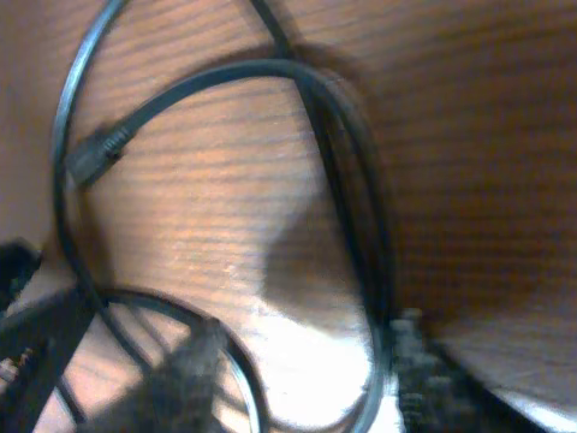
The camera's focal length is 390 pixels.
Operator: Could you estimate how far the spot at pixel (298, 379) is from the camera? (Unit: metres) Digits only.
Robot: 0.112
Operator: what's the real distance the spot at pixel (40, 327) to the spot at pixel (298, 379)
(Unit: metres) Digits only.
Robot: 0.081
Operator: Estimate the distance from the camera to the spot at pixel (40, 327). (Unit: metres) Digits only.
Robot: 0.122
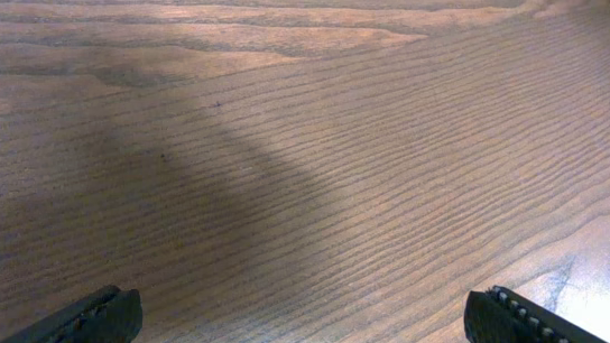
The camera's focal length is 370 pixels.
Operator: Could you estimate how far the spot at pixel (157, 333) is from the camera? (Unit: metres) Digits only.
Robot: 0.142
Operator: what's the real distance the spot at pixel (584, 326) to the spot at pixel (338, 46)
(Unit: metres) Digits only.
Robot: 0.237
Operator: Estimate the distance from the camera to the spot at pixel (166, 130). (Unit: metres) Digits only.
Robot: 0.169
